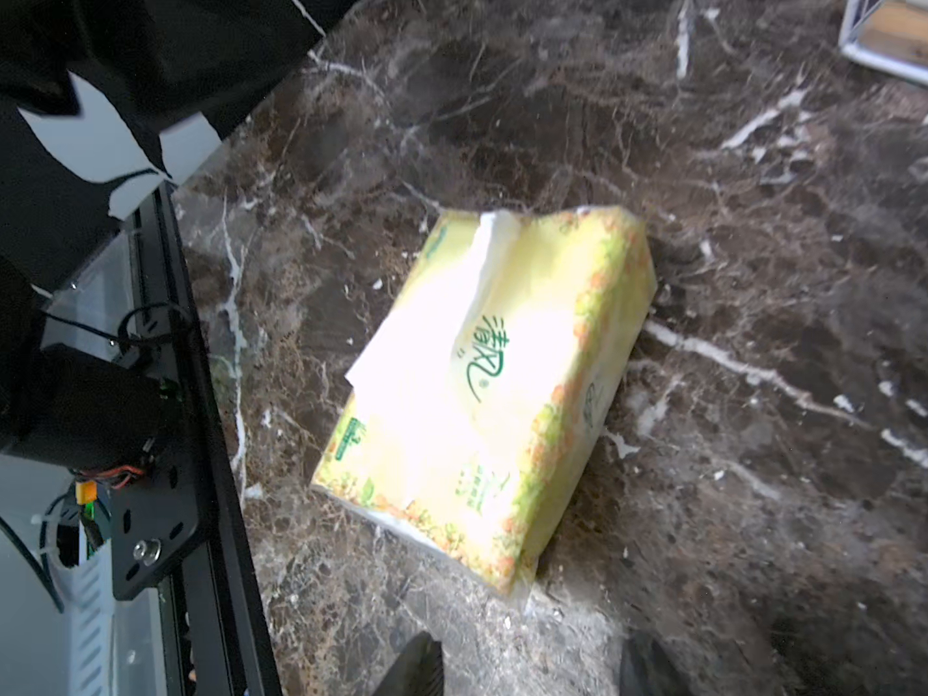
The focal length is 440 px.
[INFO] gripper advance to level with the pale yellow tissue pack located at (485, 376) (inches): 2.5
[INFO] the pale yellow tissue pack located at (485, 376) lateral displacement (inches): 0.5 to the left
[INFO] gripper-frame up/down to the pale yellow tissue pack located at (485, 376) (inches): 1.3 up
